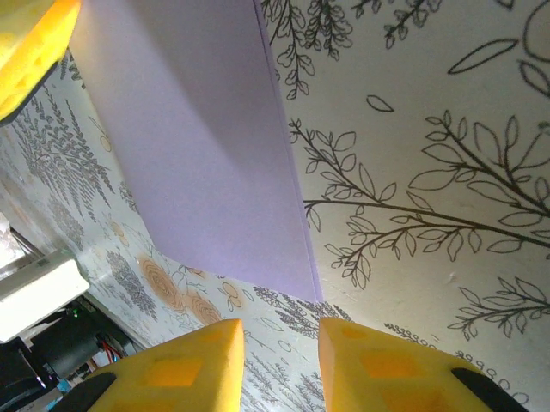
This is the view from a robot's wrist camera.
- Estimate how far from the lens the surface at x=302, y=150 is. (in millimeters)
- approx. 82 millimeters
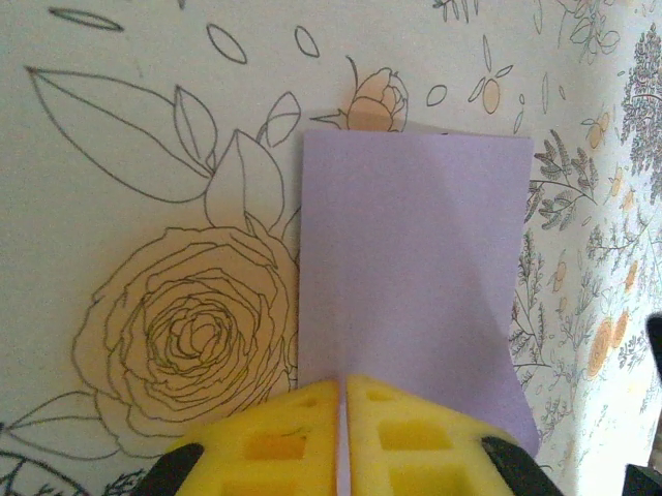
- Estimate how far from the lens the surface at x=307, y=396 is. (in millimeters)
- approx. 81 millimeters
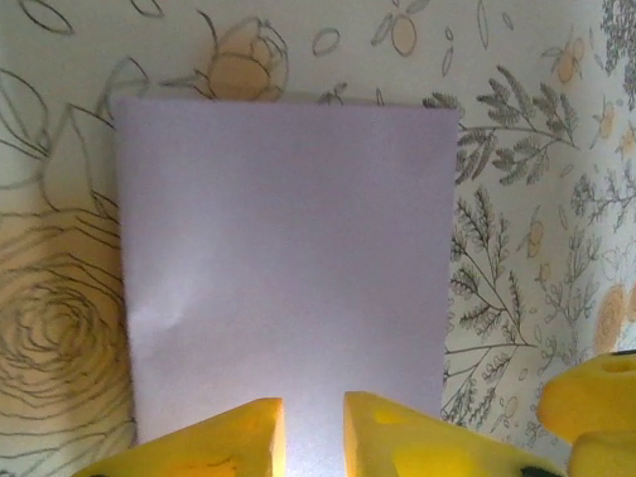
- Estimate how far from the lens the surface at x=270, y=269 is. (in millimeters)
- approx. 102 millimeters
